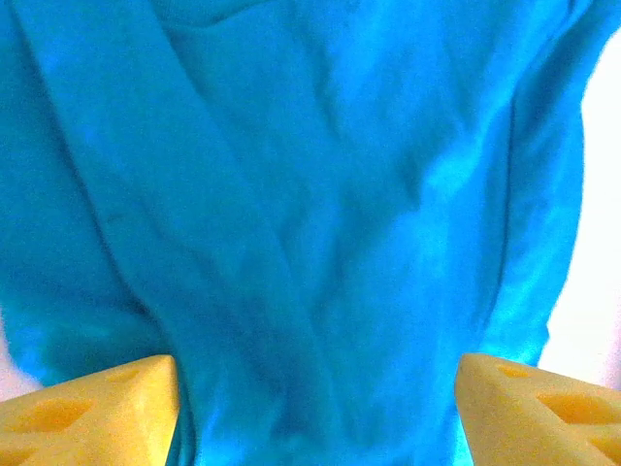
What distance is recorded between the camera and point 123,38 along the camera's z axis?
9.4 cm

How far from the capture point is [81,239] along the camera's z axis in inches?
3.61

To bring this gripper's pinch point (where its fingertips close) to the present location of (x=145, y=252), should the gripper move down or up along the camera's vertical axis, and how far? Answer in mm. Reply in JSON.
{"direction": "up", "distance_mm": 30}

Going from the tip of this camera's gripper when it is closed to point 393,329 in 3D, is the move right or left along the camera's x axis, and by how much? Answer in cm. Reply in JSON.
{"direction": "right", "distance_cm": 2.8}

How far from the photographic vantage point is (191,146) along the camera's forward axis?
4.07 inches

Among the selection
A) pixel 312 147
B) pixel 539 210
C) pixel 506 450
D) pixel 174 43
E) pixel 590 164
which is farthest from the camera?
pixel 590 164

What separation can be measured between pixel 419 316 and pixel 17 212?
12.5cm

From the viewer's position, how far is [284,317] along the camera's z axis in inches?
4.49

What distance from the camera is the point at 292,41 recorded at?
4.41 inches

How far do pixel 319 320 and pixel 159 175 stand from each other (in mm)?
66

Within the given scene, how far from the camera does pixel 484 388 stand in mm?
79

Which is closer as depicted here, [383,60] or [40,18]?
[40,18]

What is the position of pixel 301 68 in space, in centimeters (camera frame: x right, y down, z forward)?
(-0.3, -5.0, 11.5)

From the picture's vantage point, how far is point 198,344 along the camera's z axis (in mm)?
105

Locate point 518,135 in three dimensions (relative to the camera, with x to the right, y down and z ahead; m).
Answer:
(0.080, -0.037, 0.145)

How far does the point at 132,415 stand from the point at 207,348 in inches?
1.36

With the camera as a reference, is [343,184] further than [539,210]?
No

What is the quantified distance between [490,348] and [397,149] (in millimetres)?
89

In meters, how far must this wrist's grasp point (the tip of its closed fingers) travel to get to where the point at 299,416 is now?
0.036

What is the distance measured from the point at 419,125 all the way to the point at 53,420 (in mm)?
125

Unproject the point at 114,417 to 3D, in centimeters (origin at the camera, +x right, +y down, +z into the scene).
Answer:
(-3.4, 3.2, 6.6)

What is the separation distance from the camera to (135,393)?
0.074 meters

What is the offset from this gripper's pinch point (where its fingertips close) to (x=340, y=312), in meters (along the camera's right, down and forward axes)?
(0.008, -0.008, 0.034)

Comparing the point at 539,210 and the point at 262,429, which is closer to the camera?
the point at 262,429

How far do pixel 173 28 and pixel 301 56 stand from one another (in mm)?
36

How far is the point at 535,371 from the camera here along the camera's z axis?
7.9 centimetres

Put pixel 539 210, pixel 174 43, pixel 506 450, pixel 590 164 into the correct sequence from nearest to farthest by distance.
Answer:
pixel 506 450
pixel 174 43
pixel 539 210
pixel 590 164
